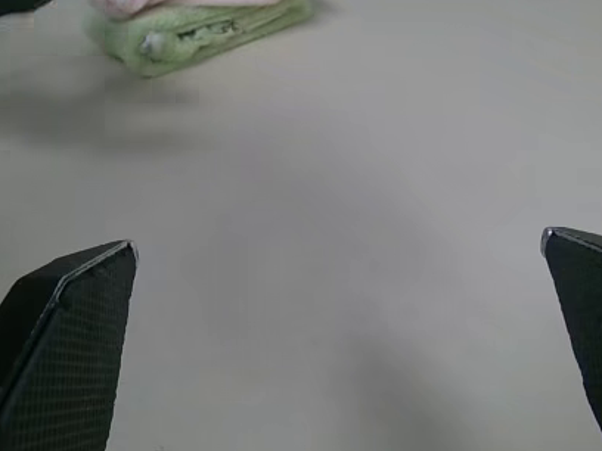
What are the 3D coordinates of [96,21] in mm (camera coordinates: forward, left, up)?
(464, 165, 166)

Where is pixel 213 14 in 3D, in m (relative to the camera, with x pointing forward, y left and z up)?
(0.445, 0.067, 0.163)

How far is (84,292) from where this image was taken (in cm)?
7.6

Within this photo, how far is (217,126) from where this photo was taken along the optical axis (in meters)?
0.370

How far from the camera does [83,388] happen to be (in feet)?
0.243

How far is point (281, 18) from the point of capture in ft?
1.574

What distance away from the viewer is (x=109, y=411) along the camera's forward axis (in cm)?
8.3

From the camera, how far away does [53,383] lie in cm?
6.6

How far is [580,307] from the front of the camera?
91 millimetres

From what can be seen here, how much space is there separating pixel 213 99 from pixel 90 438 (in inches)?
13.73

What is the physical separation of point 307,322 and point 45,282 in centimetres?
16.1

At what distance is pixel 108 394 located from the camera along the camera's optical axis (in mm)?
83

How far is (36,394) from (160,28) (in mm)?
407

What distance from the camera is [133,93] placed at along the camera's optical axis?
42.6 centimetres

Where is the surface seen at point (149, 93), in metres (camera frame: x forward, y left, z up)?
(0.422, 0.110, 0.097)
